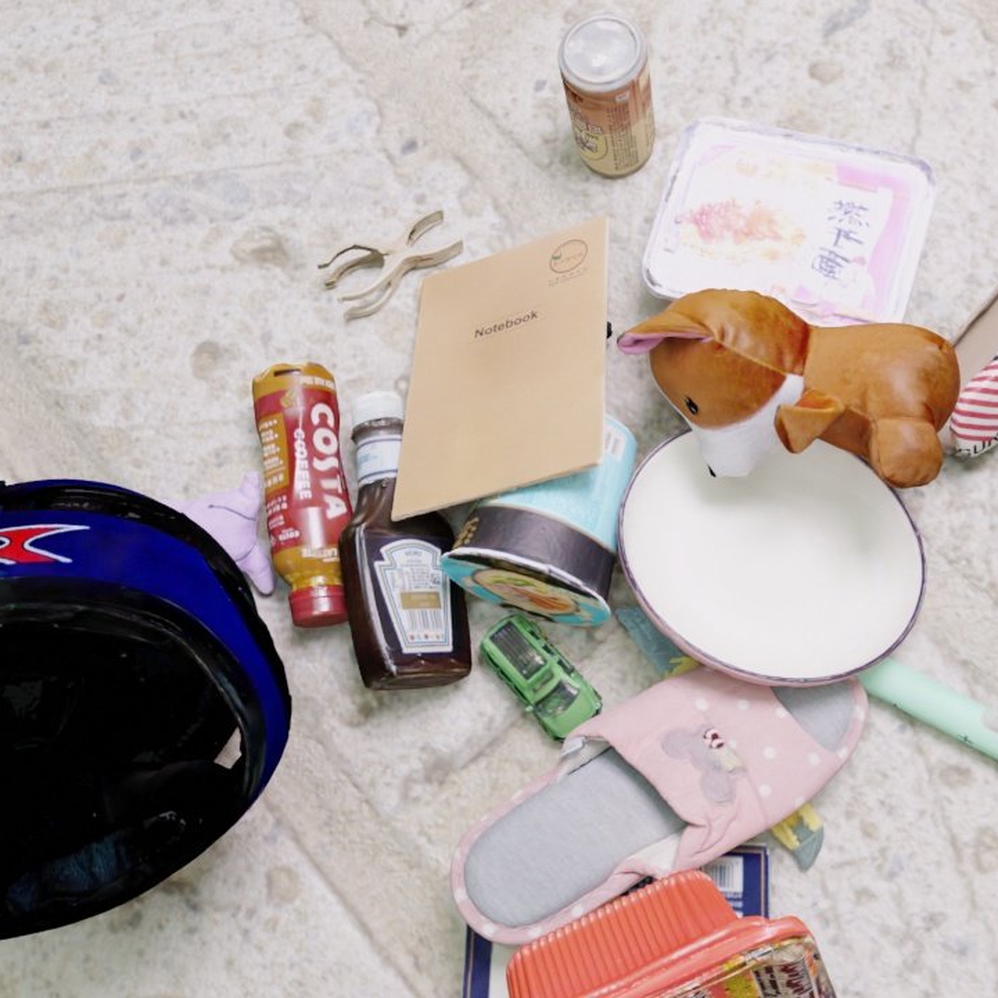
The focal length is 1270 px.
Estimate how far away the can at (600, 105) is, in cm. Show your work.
Edge pixels: (592, 15), (626, 176)
Real size ≈ 11.2 cm
Apparent size = √((626 - 592)² + (176 - 15)²) = 165 px
Depth = focal length × real size / apparent size = 1270 × 11.2 / 165 = 86.2 cm
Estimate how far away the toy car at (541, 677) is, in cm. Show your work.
Edge pixels: (496, 624), (582, 723)
Real size ≈ 8.4 cm
Apparent size = √((582 - 496)² + (723 - 624)²) = 131 px
Depth = focal length × real size / apparent size = 1270 × 8.4 / 131 = 81.4 cm
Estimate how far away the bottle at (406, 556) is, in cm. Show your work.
Edge pixels: (366, 394), (421, 688)
Real size ≈ 19.5 cm
Apparent size = √((421 - 366)² + (688 - 394)²) = 299 px
Depth = focal length × real size / apparent size = 1270 × 19.5 / 299 = 82.8 cm
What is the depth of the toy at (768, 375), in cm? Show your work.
Edge pixels: (617, 345), (958, 367)
Real size ≈ 20.9 cm
Apparent size = √((958 - 617)² + (367 - 345)²) = 342 px
Depth = focal length × real size / apparent size = 1270 × 20.9 / 342 = 77.6 cm
